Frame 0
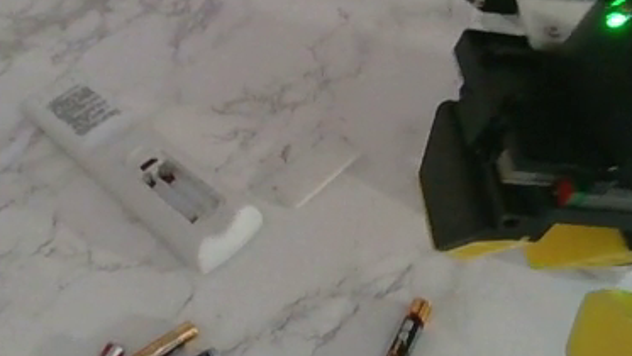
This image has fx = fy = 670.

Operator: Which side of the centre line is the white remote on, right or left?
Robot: left
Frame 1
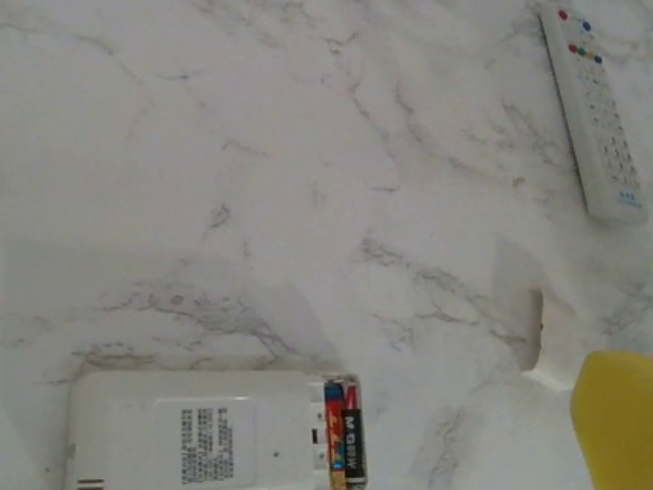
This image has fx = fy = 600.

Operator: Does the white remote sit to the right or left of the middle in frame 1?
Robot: right
